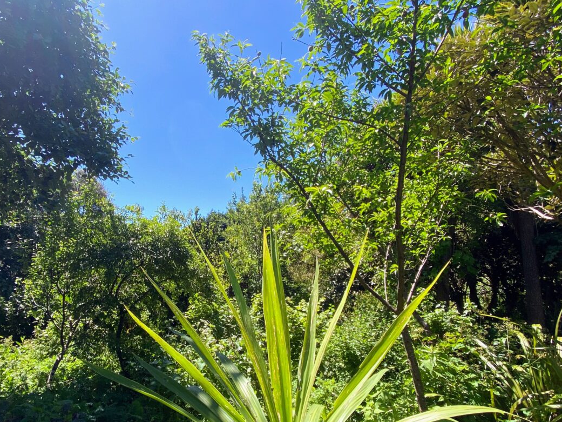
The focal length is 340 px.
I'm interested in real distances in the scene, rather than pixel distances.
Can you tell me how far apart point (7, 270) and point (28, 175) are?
10179 millimetres

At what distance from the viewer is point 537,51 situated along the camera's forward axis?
267 centimetres

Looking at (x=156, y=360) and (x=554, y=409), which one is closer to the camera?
(x=554, y=409)

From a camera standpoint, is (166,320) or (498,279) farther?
(498,279)

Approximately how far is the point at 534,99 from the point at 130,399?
15.5 feet

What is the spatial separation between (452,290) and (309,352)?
774 cm

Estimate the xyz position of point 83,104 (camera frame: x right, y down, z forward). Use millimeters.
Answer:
(-2198, -1158, 3552)

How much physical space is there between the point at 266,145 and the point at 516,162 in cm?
213

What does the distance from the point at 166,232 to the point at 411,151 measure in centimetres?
366

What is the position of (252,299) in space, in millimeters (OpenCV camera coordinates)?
(-512, 1525, 5531)

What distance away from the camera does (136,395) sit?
345 cm

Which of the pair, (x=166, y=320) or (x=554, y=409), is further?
(x=166, y=320)

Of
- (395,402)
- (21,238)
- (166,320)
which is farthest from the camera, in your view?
(21,238)

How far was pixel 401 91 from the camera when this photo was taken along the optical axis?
2.12 metres

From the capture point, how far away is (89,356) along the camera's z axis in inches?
172

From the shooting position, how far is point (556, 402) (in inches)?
84.1

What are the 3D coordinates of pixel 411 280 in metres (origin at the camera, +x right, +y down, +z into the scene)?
(1.78, 1.02, 4.99)

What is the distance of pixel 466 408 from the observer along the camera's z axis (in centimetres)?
116

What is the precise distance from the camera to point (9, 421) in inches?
71.6

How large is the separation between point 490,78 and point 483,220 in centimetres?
407

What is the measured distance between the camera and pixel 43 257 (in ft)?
13.6

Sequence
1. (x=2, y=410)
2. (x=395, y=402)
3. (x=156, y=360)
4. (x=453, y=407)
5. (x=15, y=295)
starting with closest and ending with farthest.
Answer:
(x=453, y=407)
(x=2, y=410)
(x=395, y=402)
(x=156, y=360)
(x=15, y=295)

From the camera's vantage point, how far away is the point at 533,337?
2.79 m
